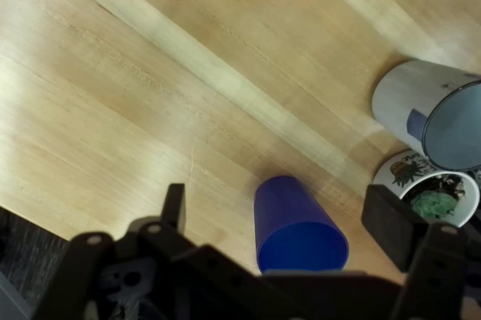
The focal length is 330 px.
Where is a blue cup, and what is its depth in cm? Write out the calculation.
Location: (284, 202)
Edges: (254, 225), (334, 222)
Span in the image = sqrt((334 - 254)^2 + (225 - 222)^2) = 80 px
True span ≈ 7.2 cm
Depth = focal length * true span / span in the image = 330 * 7.2 / 80 = 29.7 cm
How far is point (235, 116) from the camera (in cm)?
33.5
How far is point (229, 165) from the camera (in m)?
0.359
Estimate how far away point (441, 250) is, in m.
0.097
